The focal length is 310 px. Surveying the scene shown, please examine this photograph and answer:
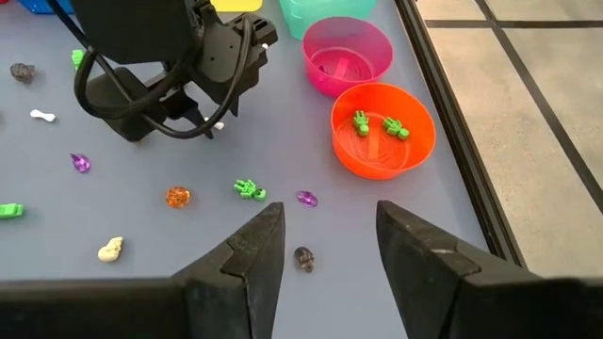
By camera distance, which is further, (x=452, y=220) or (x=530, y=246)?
(x=530, y=246)

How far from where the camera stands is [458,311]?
59 millimetres

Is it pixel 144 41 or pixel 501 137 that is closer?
pixel 144 41

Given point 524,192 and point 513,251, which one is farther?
point 524,192

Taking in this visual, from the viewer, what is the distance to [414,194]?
353 millimetres

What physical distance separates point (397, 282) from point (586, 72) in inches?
92.50

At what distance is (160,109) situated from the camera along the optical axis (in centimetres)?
27.2

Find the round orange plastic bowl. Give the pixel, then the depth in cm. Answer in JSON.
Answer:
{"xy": [383, 129], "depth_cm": 38.7}

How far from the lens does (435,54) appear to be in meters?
0.441

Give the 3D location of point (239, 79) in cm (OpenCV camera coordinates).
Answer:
(-4.9, -7.1, 24.6)

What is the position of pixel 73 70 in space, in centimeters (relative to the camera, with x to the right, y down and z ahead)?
(-29.1, -12.5, 38.9)

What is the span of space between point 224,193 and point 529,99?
183.5cm

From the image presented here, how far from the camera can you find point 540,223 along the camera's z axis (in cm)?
126.2

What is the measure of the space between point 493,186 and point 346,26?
10.98 inches

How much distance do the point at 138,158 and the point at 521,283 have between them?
367 millimetres

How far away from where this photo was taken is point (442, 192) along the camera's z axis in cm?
35.7

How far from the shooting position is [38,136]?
0.342 metres

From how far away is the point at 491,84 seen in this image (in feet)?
5.285
